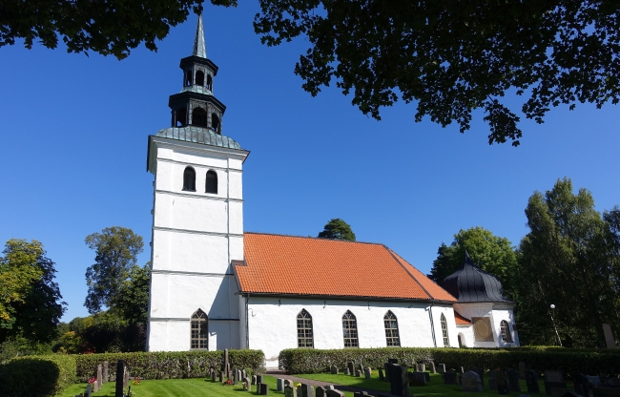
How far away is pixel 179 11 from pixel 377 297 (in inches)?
753

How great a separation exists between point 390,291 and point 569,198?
15767 millimetres

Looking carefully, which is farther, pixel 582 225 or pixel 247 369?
pixel 582 225

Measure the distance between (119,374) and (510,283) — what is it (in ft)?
116

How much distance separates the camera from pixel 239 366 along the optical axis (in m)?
17.8

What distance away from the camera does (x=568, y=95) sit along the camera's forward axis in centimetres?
739

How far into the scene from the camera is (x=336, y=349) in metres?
19.6

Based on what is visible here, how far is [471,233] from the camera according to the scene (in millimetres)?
45625

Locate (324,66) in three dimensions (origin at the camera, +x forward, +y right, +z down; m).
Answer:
(7.49, 0.27, -2.45)

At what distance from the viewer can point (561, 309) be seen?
93.0 feet

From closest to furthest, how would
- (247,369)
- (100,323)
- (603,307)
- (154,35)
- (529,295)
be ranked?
(154,35) → (247,369) → (603,307) → (529,295) → (100,323)

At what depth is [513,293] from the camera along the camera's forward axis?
36.3 m

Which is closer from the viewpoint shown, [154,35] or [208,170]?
[154,35]

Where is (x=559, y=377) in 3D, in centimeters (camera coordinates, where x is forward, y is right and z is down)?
(1273, 786, 563)

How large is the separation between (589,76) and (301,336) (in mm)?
17281

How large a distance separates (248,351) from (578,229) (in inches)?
932

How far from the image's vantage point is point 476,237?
145 feet

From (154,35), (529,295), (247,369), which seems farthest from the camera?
(529,295)

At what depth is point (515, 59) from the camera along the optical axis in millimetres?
6805

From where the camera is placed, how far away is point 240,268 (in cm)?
2142

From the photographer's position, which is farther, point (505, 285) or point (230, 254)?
point (505, 285)

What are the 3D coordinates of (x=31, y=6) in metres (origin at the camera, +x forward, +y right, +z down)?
(5.83, -4.03, -2.77)

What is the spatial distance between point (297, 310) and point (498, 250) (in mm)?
29801
